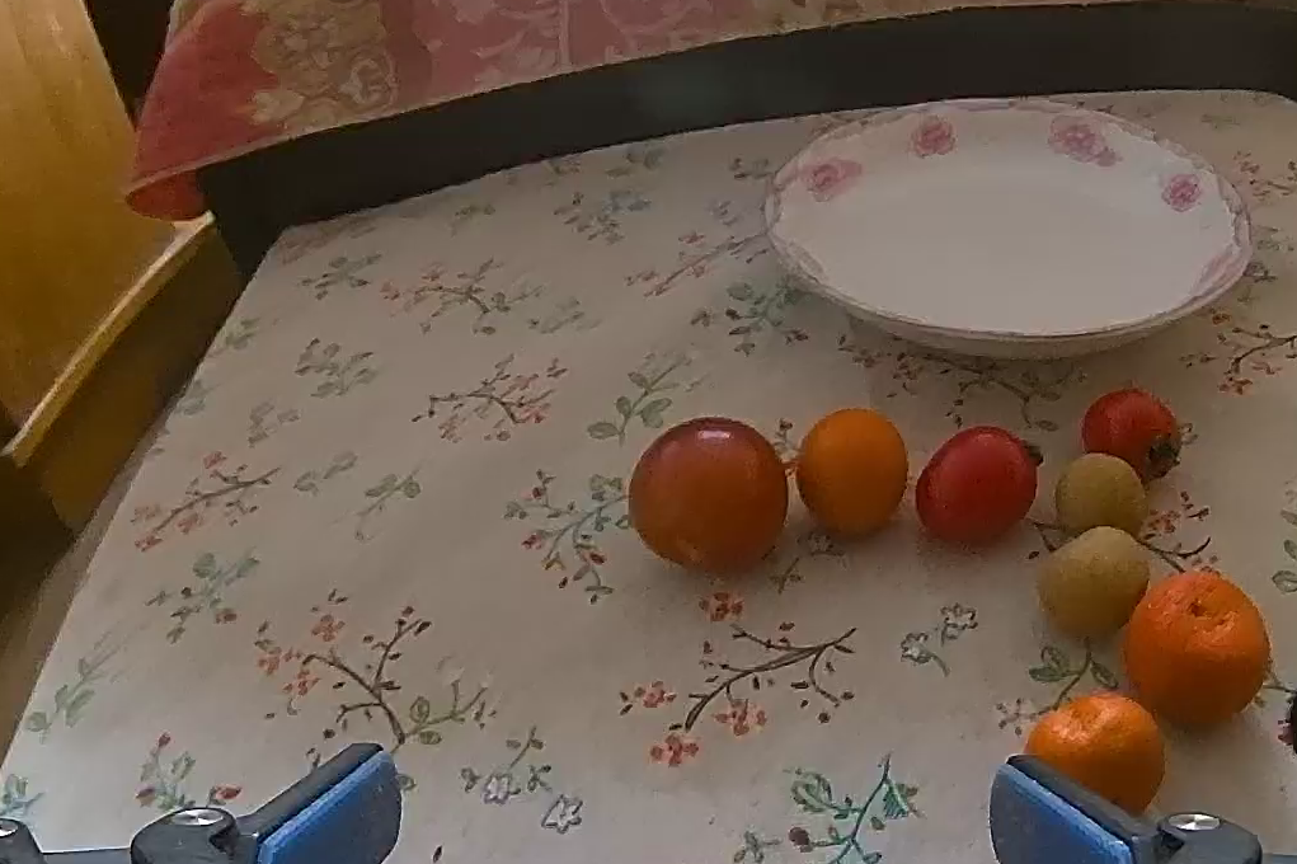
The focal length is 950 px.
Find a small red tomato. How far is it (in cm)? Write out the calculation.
Pixel: (974, 486)
Opposite edges: (935, 537), (1017, 438)
Apparent size = √((1017 - 935)² + (537 - 438)²) = 129 px
Actual size ≈ 3.5 cm
Depth = focal length × actual size / apparent size = 950 × 3.5 / 129 = 25.8 cm
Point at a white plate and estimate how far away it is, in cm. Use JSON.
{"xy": [1004, 228], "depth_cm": 35.2}
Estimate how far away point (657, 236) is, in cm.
40.2
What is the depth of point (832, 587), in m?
0.26
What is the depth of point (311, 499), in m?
0.32
